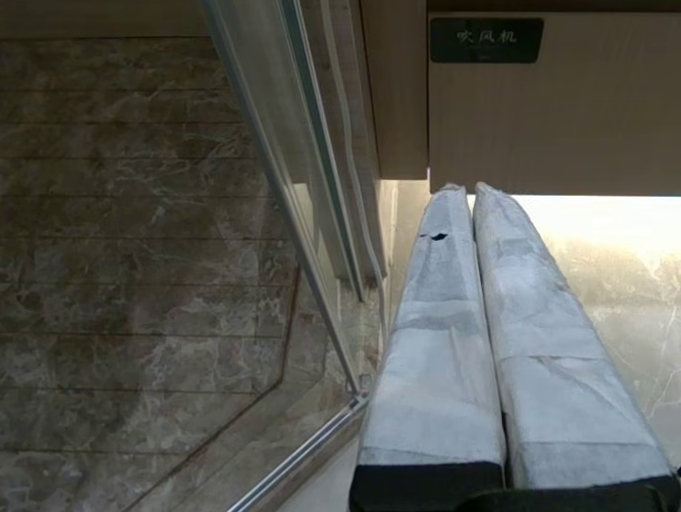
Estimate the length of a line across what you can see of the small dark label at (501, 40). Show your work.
Physical size ≈ 9.7 cm
Opposite edges: (430, 40), (541, 40)
Size in the image = 541 − 430 = 111 px
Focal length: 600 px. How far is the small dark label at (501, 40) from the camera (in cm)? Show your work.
Depth = focal length × physical size / size in the image = 600 × 9.7 / 111 = 52.4 cm
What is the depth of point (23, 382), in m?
0.740
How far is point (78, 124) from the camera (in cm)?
97.6
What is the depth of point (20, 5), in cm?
102.7
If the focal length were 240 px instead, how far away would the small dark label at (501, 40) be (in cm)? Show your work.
Depth = focal length × physical size / size in the image = 240 × 9.7 / 111 = 21.0 cm
